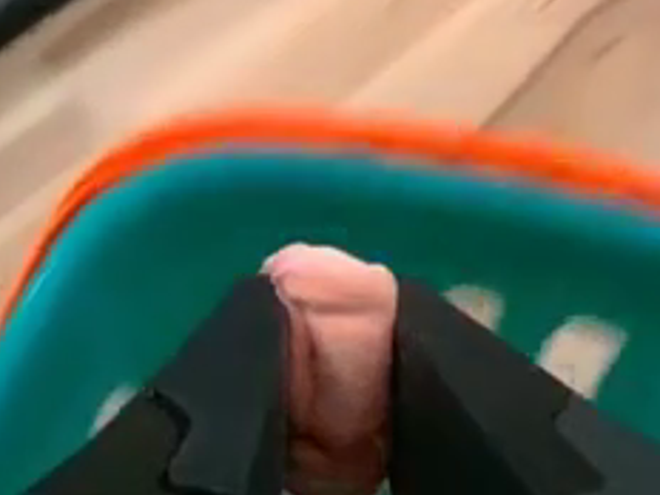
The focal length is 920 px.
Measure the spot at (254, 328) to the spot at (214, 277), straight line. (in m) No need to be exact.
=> 0.10 m
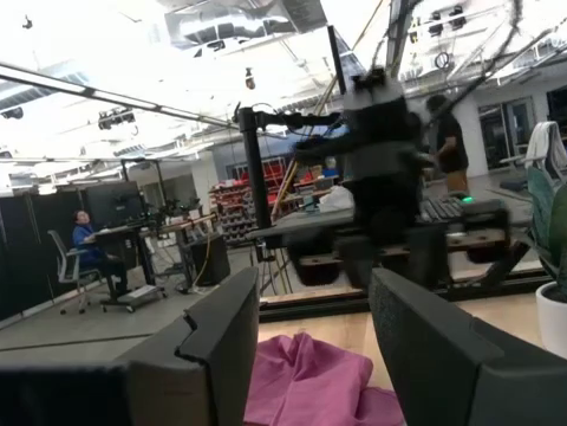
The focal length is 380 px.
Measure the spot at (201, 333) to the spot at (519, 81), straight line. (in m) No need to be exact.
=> 5.21 m
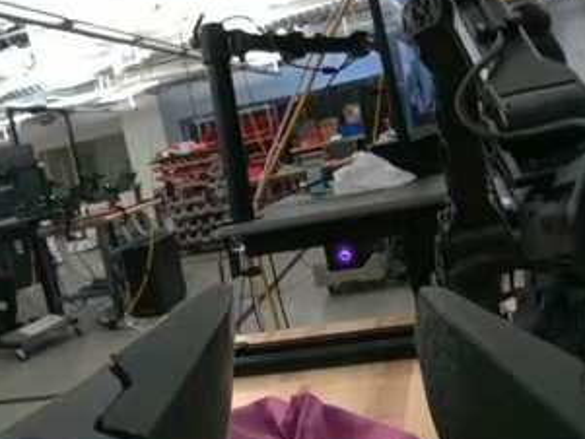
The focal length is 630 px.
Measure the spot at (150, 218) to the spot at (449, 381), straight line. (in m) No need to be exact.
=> 4.51 m
